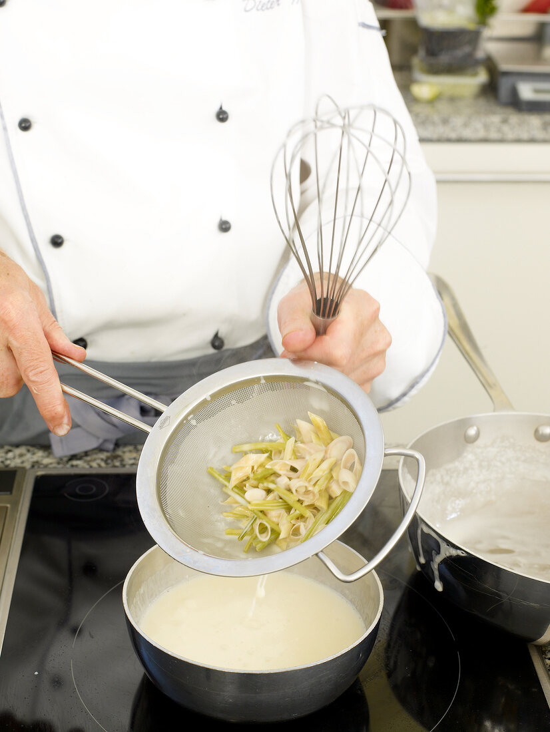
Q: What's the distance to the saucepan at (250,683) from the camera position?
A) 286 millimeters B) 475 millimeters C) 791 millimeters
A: C
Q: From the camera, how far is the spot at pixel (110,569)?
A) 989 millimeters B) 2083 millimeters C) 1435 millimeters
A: A
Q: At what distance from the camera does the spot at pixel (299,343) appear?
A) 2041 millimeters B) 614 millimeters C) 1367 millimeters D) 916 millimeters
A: D
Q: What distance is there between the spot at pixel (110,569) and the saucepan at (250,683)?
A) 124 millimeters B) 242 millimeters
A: B
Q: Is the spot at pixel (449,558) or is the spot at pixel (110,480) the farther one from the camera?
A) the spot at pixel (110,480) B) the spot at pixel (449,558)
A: A
